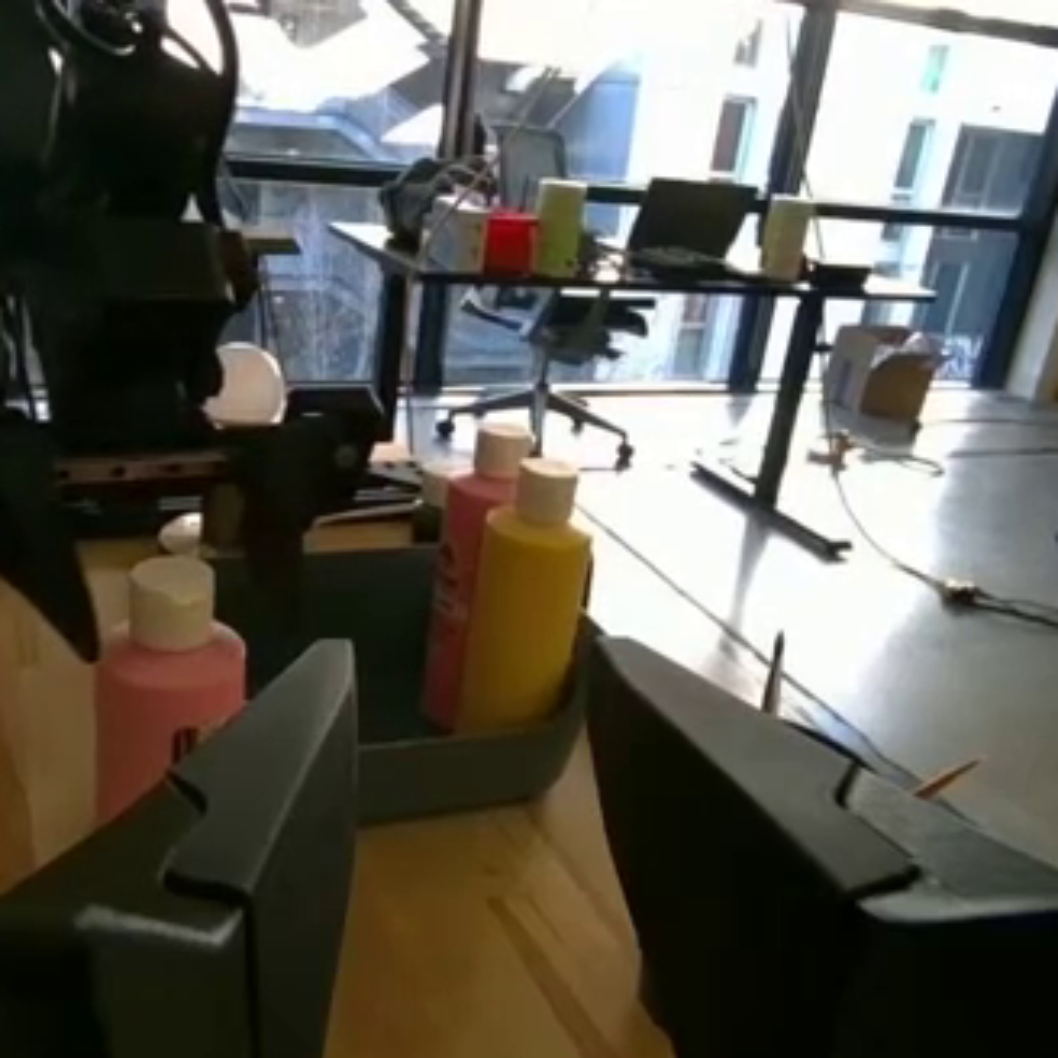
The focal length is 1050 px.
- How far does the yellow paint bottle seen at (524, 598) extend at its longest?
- Around 0.130 m
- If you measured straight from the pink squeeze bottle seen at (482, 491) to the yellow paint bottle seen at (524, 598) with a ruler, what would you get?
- Around 0.061 m
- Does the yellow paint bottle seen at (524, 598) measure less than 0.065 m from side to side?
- Yes
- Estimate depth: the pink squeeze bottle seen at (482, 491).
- Around 0.505 m
